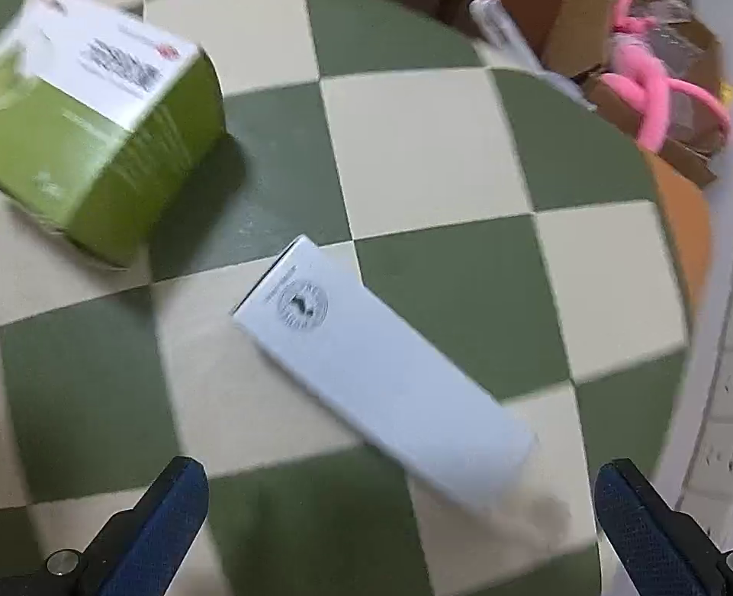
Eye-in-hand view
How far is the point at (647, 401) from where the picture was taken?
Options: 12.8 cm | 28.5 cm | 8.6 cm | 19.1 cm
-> 19.1 cm
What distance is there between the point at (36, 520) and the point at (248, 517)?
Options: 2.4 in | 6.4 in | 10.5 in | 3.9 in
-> 3.9 in
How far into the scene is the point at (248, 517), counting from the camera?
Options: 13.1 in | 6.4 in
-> 6.4 in
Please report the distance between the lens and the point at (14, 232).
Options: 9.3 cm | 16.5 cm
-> 16.5 cm
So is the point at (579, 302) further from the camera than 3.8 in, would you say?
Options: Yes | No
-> Yes
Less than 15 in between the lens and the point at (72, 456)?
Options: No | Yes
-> Yes
